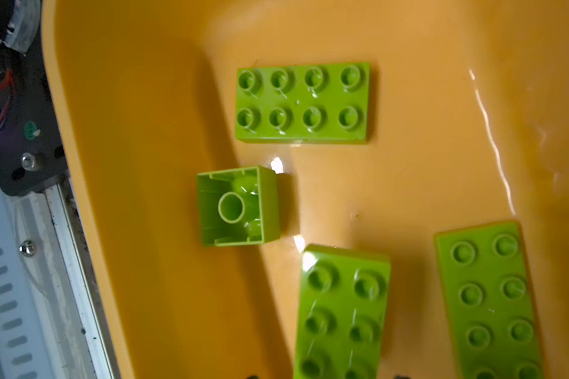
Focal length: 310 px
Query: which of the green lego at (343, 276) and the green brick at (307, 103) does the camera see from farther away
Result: the green brick
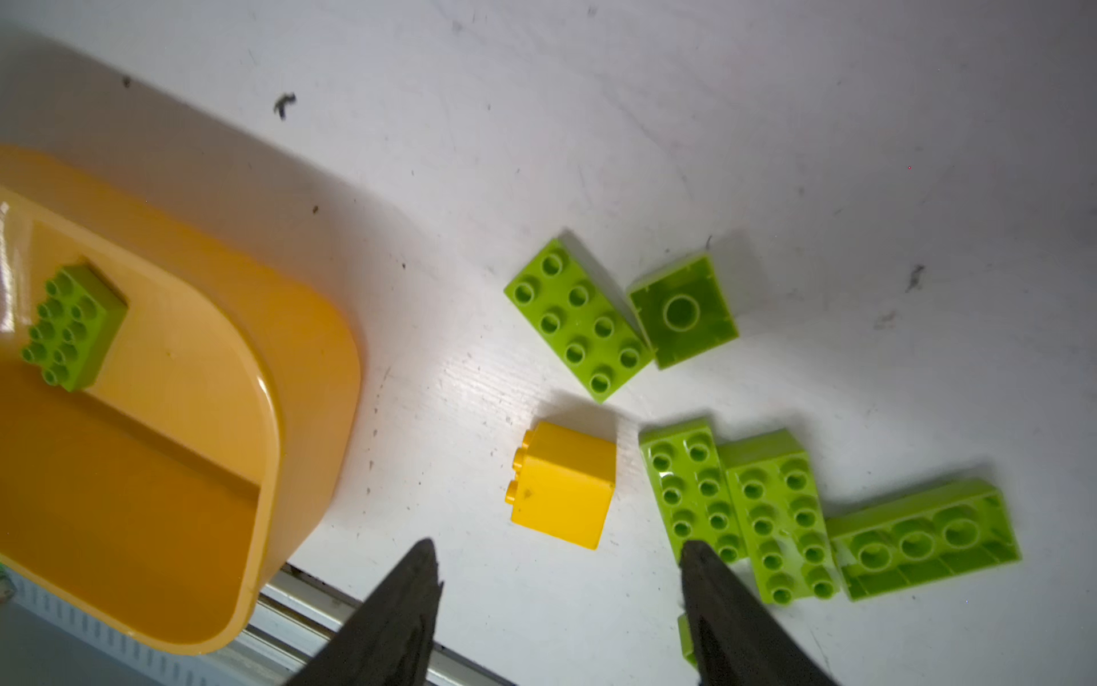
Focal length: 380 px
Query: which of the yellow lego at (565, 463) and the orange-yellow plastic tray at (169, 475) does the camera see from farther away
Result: the orange-yellow plastic tray
